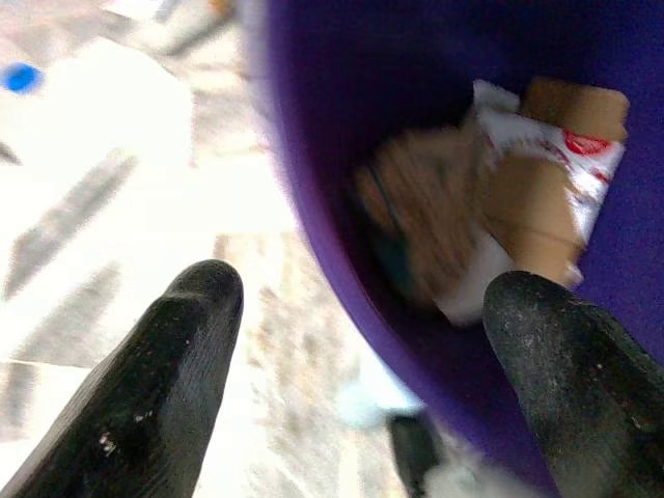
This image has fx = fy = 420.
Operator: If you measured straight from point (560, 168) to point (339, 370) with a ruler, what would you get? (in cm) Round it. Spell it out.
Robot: Forty-four centimetres
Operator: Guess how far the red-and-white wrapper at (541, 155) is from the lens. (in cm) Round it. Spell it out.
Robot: Thirty-one centimetres
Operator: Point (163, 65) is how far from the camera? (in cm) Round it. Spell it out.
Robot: Ninety centimetres
